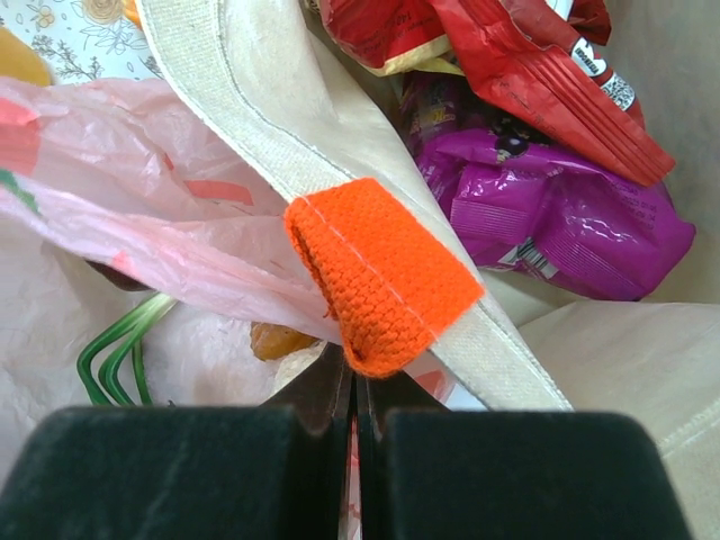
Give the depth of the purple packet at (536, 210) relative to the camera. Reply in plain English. Depth: 21.7 centimetres.
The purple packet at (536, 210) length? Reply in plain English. 13.0 centimetres.
